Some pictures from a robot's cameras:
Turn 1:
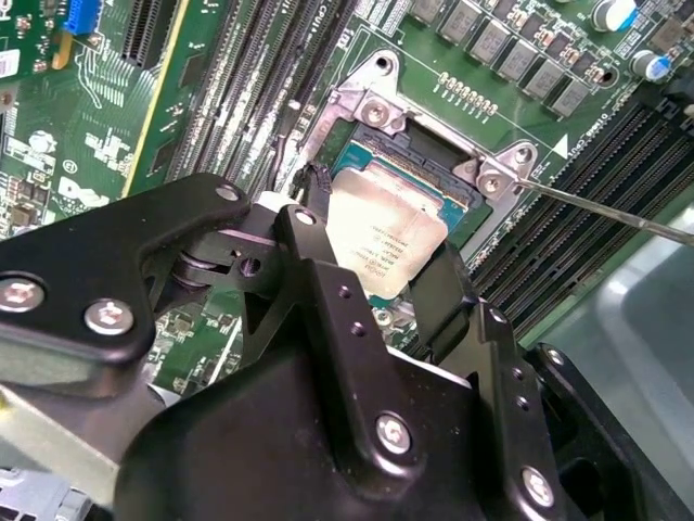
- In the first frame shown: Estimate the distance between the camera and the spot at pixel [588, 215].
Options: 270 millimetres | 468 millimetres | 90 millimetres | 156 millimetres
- 156 millimetres
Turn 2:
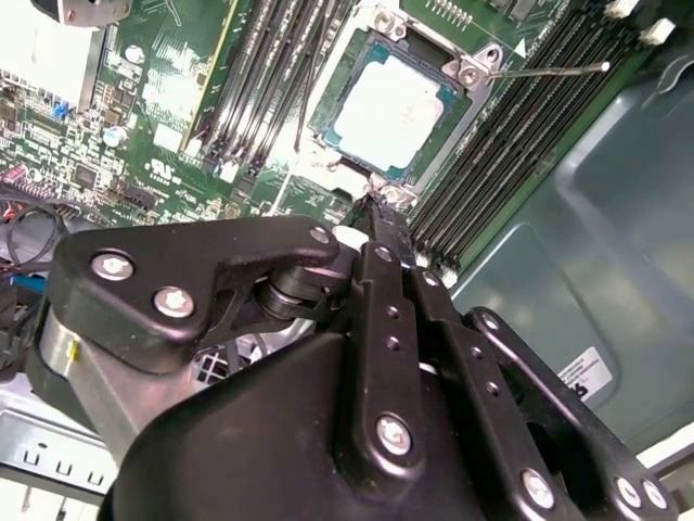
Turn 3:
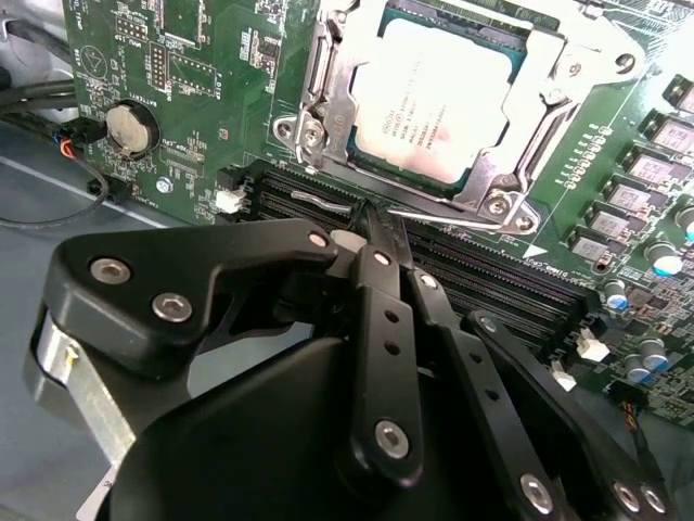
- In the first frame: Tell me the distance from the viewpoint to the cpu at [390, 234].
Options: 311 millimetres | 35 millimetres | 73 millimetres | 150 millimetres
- 150 millimetres
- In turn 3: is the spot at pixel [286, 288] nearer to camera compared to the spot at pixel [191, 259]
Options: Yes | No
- No
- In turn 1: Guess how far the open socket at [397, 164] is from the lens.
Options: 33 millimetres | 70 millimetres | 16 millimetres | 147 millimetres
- 147 millimetres
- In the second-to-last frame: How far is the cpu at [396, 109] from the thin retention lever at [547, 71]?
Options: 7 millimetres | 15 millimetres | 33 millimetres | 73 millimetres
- 73 millimetres
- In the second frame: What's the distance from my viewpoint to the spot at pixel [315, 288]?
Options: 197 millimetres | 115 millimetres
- 115 millimetres
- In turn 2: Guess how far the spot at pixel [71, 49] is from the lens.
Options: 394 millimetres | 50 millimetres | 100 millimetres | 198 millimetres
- 198 millimetres
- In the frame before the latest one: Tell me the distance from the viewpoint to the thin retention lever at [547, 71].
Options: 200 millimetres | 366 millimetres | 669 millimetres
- 200 millimetres
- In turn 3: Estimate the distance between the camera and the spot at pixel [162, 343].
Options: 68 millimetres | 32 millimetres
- 68 millimetres
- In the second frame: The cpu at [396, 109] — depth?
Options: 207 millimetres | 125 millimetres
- 207 millimetres
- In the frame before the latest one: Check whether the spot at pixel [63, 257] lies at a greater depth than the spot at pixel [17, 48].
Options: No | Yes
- No
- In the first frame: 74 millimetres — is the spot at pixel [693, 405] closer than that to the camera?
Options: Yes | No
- No
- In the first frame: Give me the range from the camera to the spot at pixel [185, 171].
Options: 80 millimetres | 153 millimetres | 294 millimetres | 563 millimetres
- 153 millimetres
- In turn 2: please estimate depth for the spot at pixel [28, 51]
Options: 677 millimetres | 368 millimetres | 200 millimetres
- 200 millimetres
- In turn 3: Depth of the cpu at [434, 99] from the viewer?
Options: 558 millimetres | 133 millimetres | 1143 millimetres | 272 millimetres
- 133 millimetres
